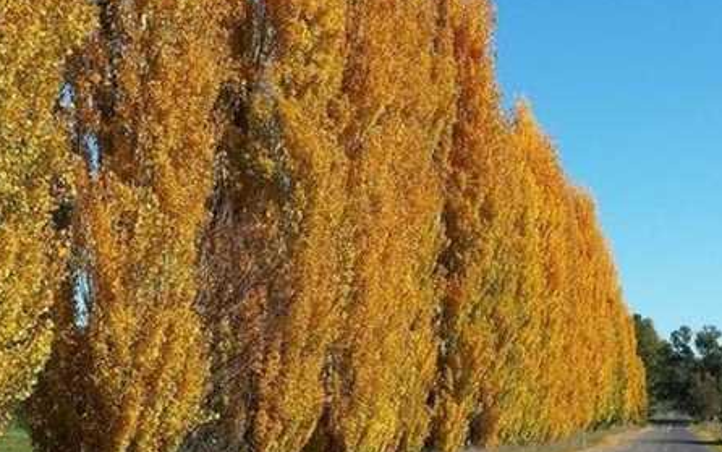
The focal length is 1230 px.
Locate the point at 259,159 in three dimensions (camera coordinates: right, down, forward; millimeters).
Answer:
(-1865, -1229, 22839)

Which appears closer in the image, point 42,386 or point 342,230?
point 42,386

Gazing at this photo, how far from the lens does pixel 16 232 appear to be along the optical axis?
41.5 ft

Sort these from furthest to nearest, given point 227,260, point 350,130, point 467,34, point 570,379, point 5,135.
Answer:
point 570,379 > point 467,34 > point 350,130 > point 227,260 > point 5,135

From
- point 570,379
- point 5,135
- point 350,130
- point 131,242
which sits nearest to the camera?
point 5,135

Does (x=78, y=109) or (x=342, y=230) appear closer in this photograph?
(x=78, y=109)

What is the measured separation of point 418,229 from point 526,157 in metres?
20.1

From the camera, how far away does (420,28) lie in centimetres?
3070

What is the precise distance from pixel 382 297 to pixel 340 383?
2021 mm

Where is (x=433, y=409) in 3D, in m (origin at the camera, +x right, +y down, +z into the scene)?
(2.07, 5.24, 35.23)

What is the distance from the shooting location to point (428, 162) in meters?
30.7

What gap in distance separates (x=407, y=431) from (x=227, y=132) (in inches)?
435

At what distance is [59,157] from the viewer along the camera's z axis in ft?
44.9

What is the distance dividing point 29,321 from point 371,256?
12939 millimetres

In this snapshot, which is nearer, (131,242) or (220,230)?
(131,242)

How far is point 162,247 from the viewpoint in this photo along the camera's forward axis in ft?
55.5

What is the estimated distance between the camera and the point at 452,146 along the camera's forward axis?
124 ft

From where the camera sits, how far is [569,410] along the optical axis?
200 ft

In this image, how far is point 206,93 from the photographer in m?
18.2

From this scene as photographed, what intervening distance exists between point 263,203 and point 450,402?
14.8m

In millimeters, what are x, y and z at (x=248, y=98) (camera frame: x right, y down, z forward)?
(-2102, -2398, 23133)

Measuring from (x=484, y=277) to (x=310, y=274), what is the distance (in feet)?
54.0

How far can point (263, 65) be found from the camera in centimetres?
2327
